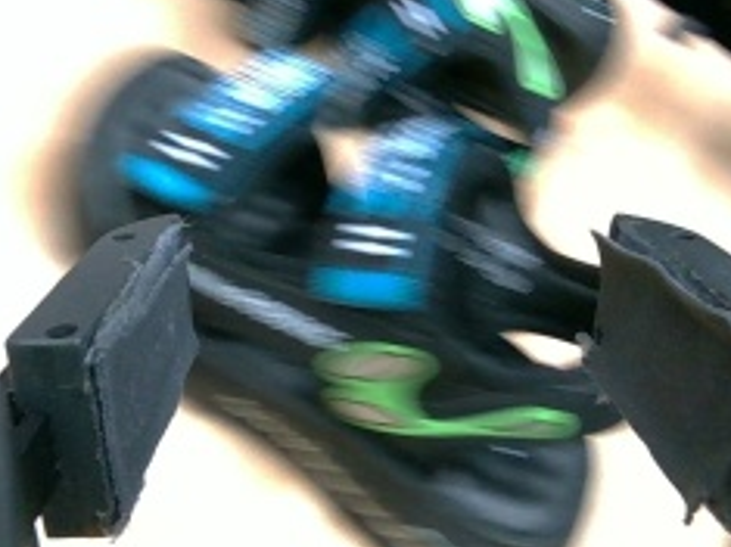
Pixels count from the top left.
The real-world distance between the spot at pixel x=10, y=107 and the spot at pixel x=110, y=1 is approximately 72 millimetres.
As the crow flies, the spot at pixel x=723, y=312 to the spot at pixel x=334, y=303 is 92 millimetres.
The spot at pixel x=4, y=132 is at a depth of 214 millimetres.
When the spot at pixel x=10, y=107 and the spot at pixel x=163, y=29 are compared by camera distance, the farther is the spot at pixel x=163, y=29.
